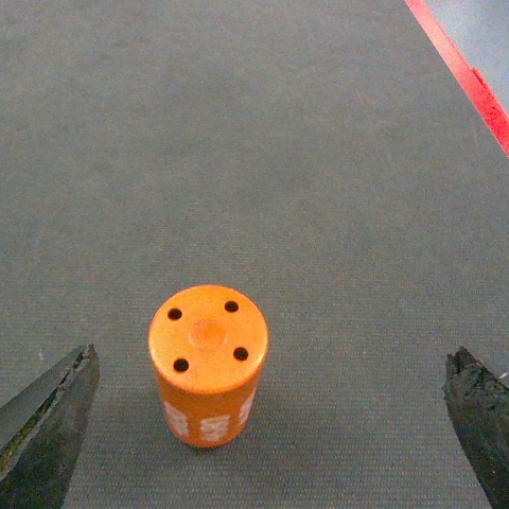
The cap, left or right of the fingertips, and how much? The arm's lateral step to align the jaws with the cap is 0.7 inches to the left.
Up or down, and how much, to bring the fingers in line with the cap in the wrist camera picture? In the gripper's own frame, the cap's up/down displacement from the approach line is 1.3 inches down.
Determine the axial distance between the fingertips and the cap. Only counting the approach direction, the cap is forward of the fingertip plane by 1.3 inches.
